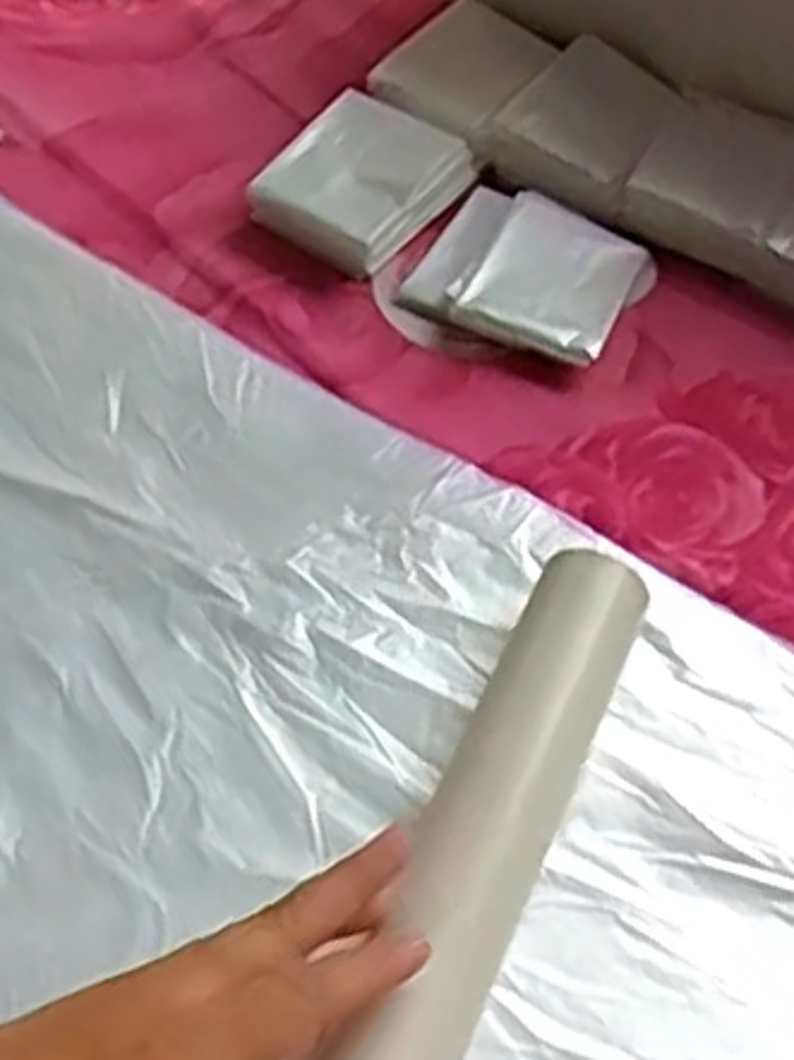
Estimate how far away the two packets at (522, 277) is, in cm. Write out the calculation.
Endpoints: (440, 235), (615, 323)
Physical size ≈ 8.5 cm
Size in the image = √((615 - 440)² + (323 - 235)²) = 196 px
Focal length ≈ 1410 px
Distance = focal length · physical size / size in the image = 1410 · 8.5 / 196 = 61.1 cm
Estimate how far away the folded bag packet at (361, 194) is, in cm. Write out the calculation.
Endpoints: (297, 245), (426, 122)
Physical size ≈ 7.9 cm
Size in the image = √((426 - 297)² + (245 - 122)²) = 178 px
Distance = focal length · physical size / size in the image = 1410 · 7.9 / 178 = 62.6 cm
